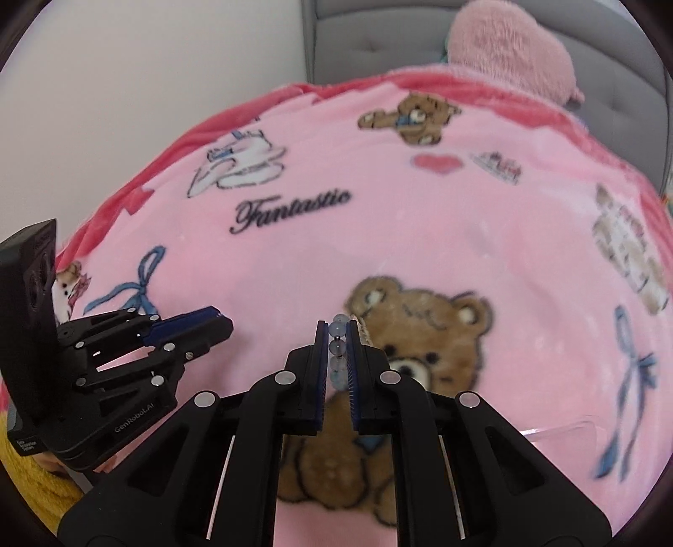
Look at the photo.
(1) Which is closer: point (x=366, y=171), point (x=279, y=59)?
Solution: Point (x=366, y=171) sits closer.
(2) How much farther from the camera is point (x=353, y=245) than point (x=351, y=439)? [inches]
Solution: 4.9 inches behind.
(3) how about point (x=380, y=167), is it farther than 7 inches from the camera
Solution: yes
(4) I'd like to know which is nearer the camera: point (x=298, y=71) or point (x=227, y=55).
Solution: Point (x=227, y=55) is closer to the camera.
